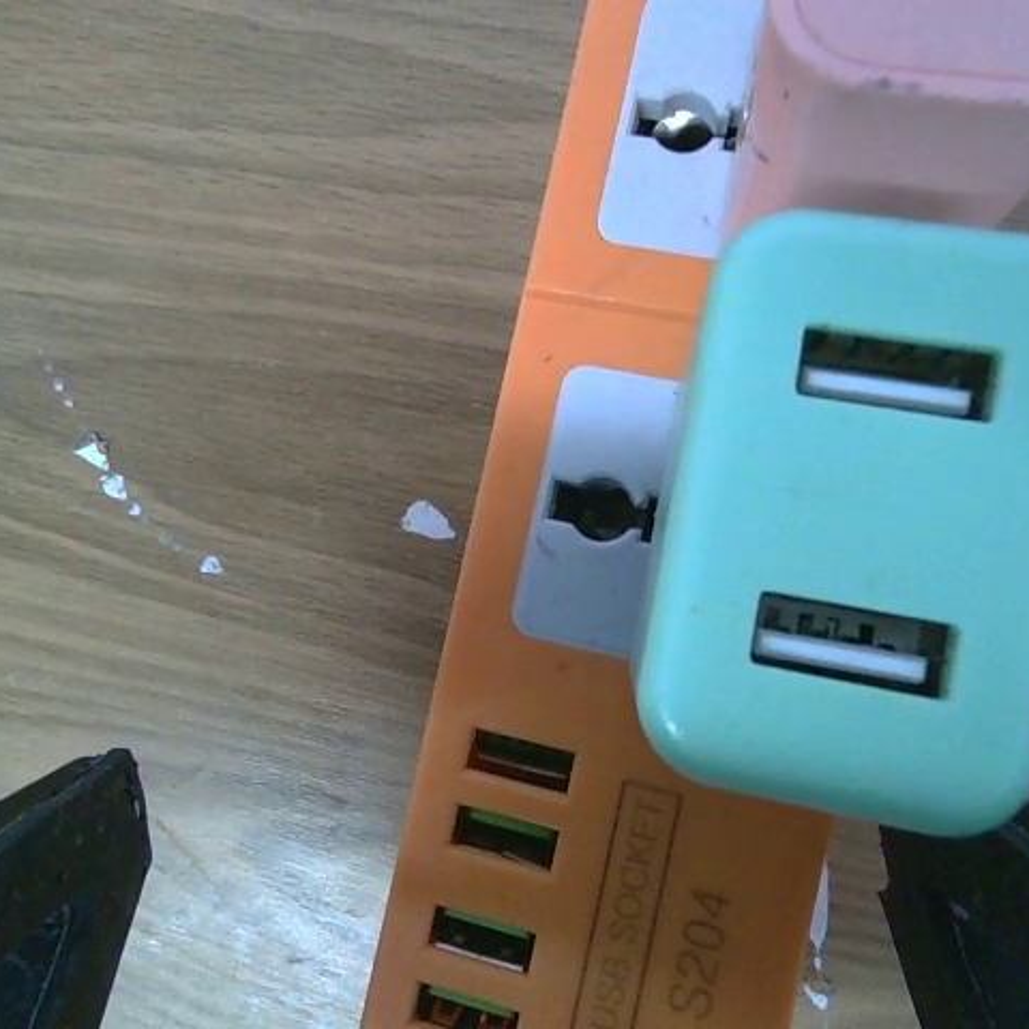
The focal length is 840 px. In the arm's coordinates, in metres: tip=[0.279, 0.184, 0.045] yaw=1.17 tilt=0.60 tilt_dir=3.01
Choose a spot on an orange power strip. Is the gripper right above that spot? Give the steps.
Orange power strip: pixel (579, 888)
Going straight down, the gripper lands at: (515, 798)
Gap right in the picture ≈ 0.007 m
Gap up in the picture ≈ -0.010 m
Picture right, in the arm's axes = (cos(yaw), sin(yaw)) = (cos(1.17), sin(1.17)) = (0.390, 0.921)
Picture up, in the arm's axes = (-sin(yaw), cos(yaw)) = (-0.921, 0.390)
Move = gap right × picture right + gap up × picture up = 0.007 × (0.390, 0.921) + (-0.010) × (-0.921, 0.390) = (0.012, 0.003) m
New position = tip + move = (0.279, 0.184) + (0.012, 0.003) = (0.291, 0.187) m
Length of the move = √(0.012² + 0.003²) = 0.012 m
Lined up (within 0.02 m)? 0.012 < 0.02, so yes
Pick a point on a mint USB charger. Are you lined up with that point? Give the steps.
Mint USB charger: pixel (867, 530)
Going straight down, the gripper lands at: (515, 798)
Gap right in the picture ≈ 0.031 m
Gap up in the picture ≈ 0.026 m
Picture right, in the arm's axes = (cos(yaw), sin(yaw)) = (cos(1.17), sin(1.17)) = (0.390, 0.921)
Picture up, in the arm's axes = (-sin(yaw), cos(yaw)) = (-0.921, 0.390)
Move = gap right × picture right + gap up × picture up = 0.031 × (0.390, 0.921) + 0.026 × (-0.921, 0.390) = (-0.012, 0.039) m
New position = tip + move = (0.279, 0.184) + (-0.012, 0.039) = (0.267, 0.223) m
Length of the move = √((-0.012)² + 0.039²) = 0.041 m
Lined up (within 0.02 m)? 0.041 ≥ 0.02, so no
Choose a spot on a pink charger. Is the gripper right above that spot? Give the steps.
Pink charger: pixel (903, 108)
Going straight down, the gripper lands at: (515, 798)
Gap right in the picture ≈ 0.036 m
Gap up in the picture ≈ 0.058 m
Picture right, in the arm's axes = (cos(yaw), sin(yaw)) = (cos(1.17), sin(1.17)) = (0.390, 0.921)
Picture up, in the arm's axes = (-sin(yaw), cos(yaw)) = (-0.921, 0.390)
Move = gap right × picture right + gap up × picture up = 0.036 × (0.390, 0.921) + 0.058 × (-0.921, 0.390) = (-0.039, 0.056) m
New position = tip + move = (0.279, 0.184) + (-0.039, 0.056) = (0.240, 0.240) m
Length of the move = √((-0.039)² + 0.056²) = 0.068 m
Lined up (within 0.02 m)? 0.068 ≥ 0.02, so no
